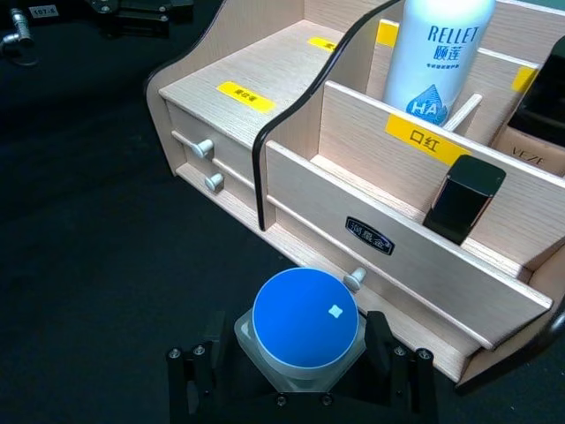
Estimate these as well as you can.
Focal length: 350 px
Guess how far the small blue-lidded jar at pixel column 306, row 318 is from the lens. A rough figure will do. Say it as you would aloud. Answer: seventeen centimetres
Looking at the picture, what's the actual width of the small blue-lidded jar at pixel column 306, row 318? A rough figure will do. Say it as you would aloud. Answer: six centimetres
